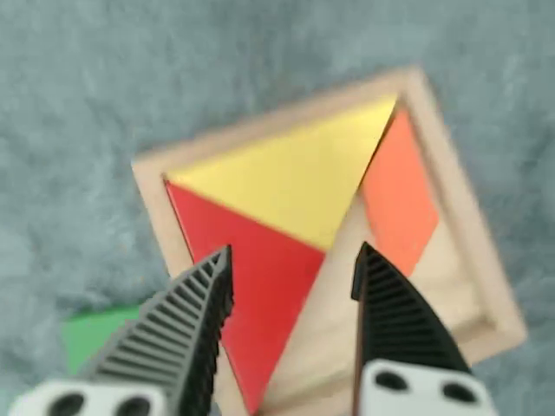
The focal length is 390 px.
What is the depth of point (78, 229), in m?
0.16
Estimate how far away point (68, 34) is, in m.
0.17
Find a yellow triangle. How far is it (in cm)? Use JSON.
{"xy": [293, 181], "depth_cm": 15.6}
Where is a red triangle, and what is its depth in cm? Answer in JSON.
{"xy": [276, 266], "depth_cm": 15.4}
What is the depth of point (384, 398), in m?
0.07
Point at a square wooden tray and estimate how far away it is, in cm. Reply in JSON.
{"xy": [310, 383], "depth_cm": 15.7}
